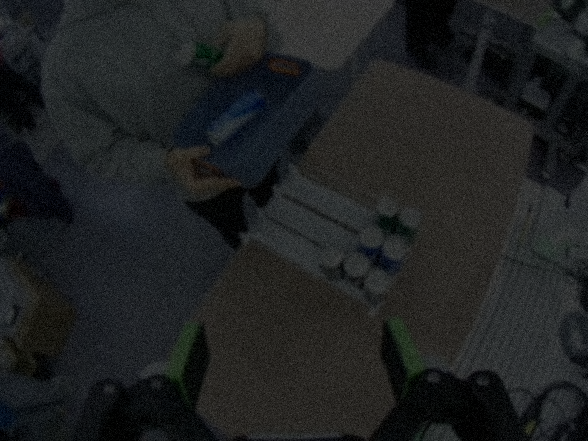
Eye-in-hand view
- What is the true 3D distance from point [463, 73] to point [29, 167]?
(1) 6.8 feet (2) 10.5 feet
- (2) 10.5 feet
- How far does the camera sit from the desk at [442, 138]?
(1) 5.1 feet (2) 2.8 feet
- (2) 2.8 feet
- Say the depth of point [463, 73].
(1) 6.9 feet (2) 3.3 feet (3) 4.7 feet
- (1) 6.9 feet
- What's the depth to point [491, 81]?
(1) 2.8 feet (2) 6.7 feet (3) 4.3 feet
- (2) 6.7 feet
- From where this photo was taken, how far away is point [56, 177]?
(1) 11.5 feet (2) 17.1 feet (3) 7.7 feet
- (3) 7.7 feet
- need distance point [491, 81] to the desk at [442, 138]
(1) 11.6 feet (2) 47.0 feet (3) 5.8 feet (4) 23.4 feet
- (3) 5.8 feet
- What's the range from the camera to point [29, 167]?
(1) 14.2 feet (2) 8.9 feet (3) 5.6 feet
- (3) 5.6 feet
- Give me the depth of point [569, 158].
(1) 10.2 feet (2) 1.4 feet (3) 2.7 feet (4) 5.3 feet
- (4) 5.3 feet
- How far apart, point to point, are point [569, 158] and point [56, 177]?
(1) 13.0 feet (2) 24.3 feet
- (1) 13.0 feet
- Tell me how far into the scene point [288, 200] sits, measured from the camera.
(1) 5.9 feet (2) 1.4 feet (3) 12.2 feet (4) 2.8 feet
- (4) 2.8 feet
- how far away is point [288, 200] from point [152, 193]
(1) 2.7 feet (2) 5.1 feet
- (2) 5.1 feet
